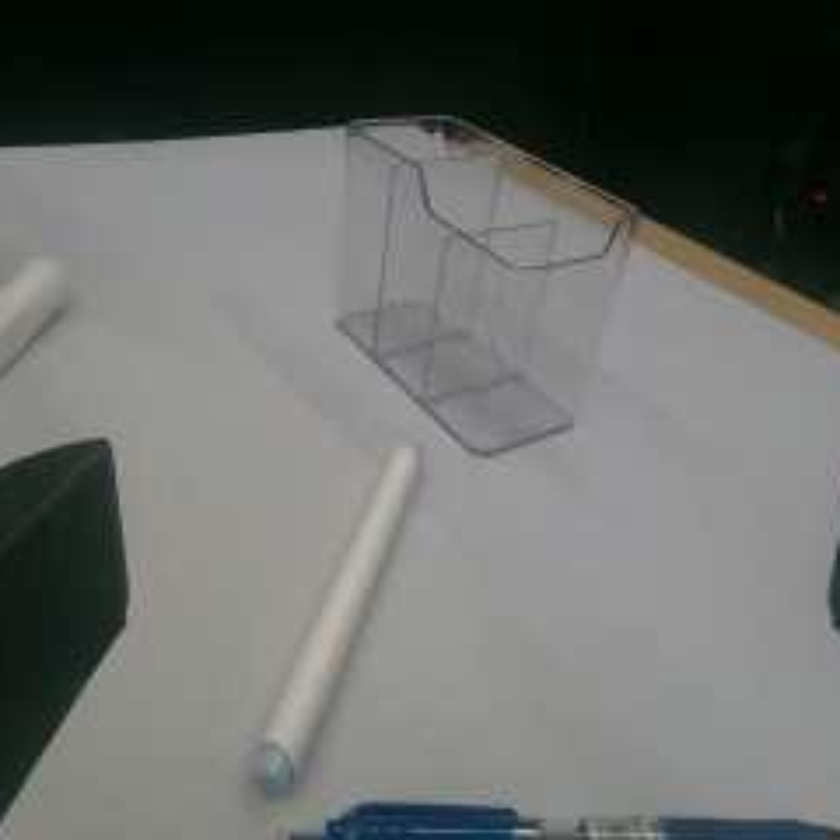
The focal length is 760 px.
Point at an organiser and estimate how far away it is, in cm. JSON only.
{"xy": [488, 260], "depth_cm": 27.5}
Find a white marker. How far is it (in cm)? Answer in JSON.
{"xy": [327, 645], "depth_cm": 22.1}
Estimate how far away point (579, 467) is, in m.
0.319
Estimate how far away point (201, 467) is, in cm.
29.4
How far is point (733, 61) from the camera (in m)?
1.485
